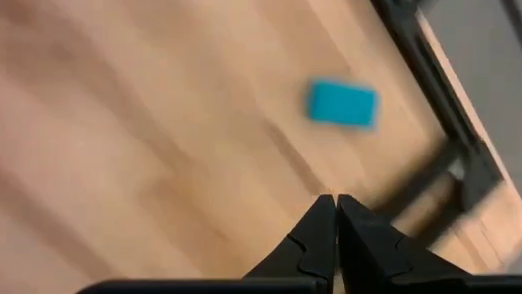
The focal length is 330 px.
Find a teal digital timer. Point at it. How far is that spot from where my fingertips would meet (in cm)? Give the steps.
Where the fingertips would meet: pixel (341, 211), depth ≈ 10.9 cm
Teal digital timer: pixel (341, 105), depth ≈ 29.8 cm
Forward = object depth - fingertip depth = 29.8 - 10.9 = 18.9 cm
Right of the fingertips ≈ 1.8 cm
Down from the fingertips ≈ -6.5 cm
Straight-line distance = sqrt(forward^2 + right^2 + down^2) = sqrt(18.9^2 + 1.8^2 + (-6.5)^2) = 20.1 cm
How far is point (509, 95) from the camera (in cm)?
145.1
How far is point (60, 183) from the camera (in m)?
0.247
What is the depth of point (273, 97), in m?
0.293
